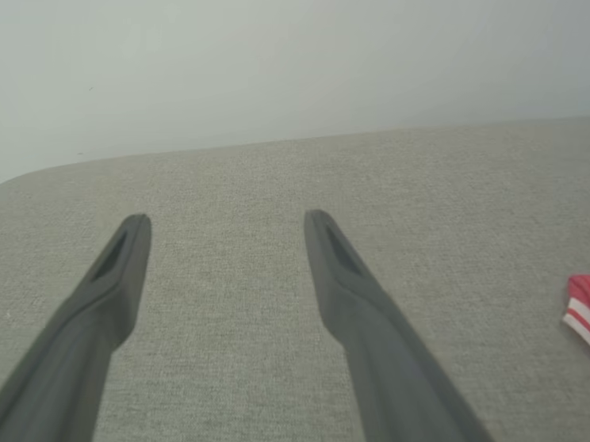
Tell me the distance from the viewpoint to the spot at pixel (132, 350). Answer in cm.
I'd estimate 21.2cm.

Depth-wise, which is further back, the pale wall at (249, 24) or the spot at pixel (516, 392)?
The pale wall at (249, 24) sits farther back.

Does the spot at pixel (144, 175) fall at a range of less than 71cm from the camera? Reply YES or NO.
YES

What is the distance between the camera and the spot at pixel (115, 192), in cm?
It's 36.3cm away.

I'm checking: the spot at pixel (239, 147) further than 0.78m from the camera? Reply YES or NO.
NO

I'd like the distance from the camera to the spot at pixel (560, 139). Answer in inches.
15.0in from the camera.

